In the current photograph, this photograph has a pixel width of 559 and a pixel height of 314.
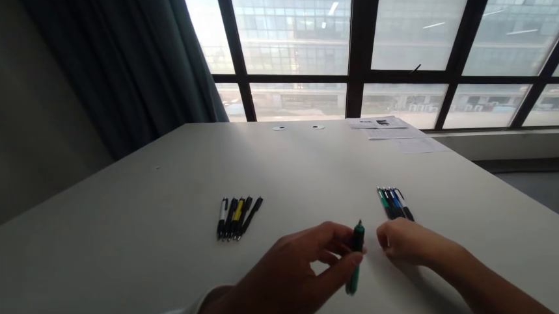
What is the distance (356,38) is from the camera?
1120 mm

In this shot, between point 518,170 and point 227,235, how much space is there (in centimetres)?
244.7

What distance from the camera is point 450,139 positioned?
1484 millimetres

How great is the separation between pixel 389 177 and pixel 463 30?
157.4 centimetres

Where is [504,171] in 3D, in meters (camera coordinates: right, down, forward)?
(2.078, 0.208, 1.466)

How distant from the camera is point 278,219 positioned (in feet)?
1.663

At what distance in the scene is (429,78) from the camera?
1.253 metres

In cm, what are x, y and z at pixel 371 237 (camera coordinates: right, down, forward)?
(18.3, 21.0, 39.8)

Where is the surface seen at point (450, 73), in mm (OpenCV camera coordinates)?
(1253, -824, 1157)

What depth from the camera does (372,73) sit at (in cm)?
130.0

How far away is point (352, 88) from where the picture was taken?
1322mm

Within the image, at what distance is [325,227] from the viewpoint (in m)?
0.214

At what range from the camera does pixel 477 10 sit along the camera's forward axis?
0.886 metres

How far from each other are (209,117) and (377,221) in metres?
1.352

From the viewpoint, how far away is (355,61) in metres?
1.224

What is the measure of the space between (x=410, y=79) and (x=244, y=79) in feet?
4.033
